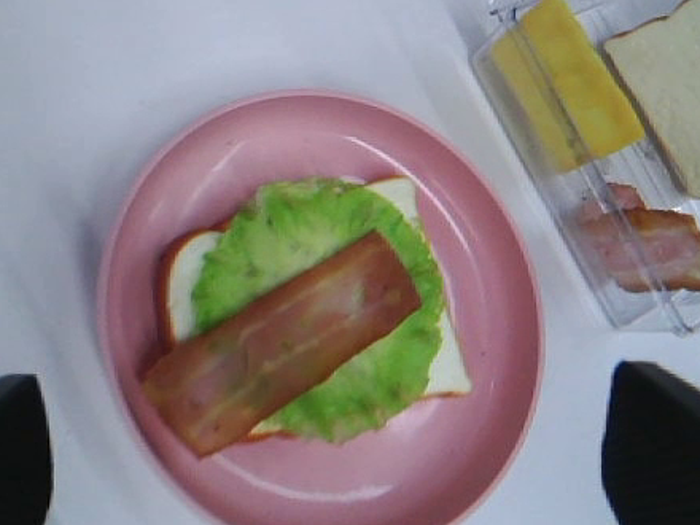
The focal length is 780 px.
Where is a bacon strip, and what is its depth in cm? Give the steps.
Position in the image: (287, 339)
Opposite edges: (166, 424), (397, 254)
Size in the image = sqrt((397 - 166)^2 + (424 - 254)^2) = 287 px
Physical size: about 12.3 cm
Depth = focal length * physical size / size in the image = 780 * 12.3 / 287 = 33.4 cm
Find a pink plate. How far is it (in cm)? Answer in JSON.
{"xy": [296, 522], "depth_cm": 33.6}
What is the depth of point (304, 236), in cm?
34.8
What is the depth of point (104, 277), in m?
0.316
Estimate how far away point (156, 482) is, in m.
0.330
